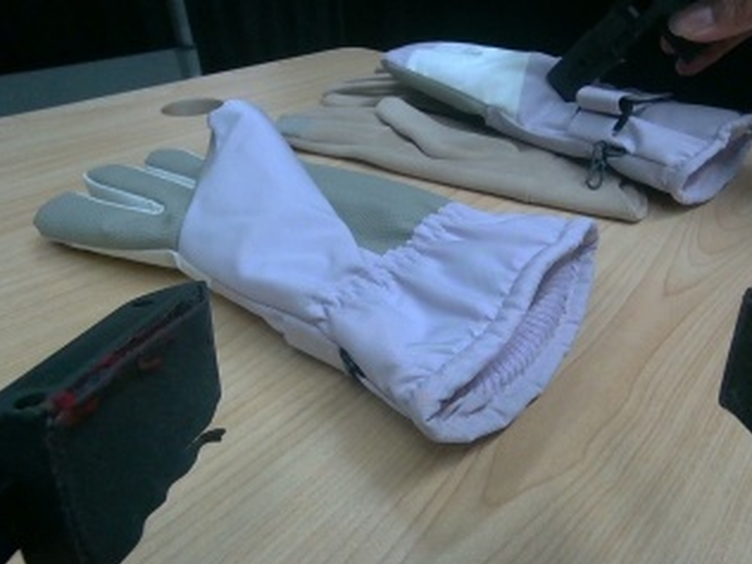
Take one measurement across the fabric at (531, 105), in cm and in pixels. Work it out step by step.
True size ≈ 24.7 cm
Edges: (385, 63), (739, 165)
Apparent size = √((739 - 385)² + (165 - 63)²) = 368 px
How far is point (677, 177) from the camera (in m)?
0.258
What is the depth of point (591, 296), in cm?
21.5
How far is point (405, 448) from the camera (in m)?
0.153
